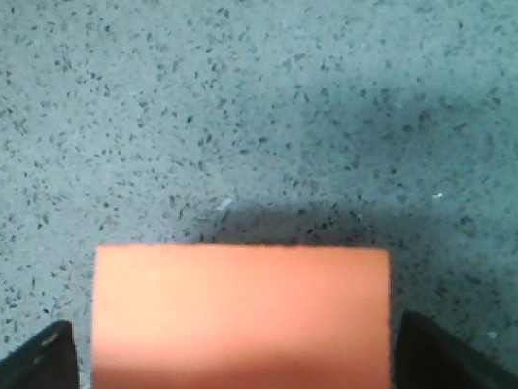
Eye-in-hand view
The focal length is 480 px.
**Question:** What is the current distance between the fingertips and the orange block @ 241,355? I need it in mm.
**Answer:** 24 mm.

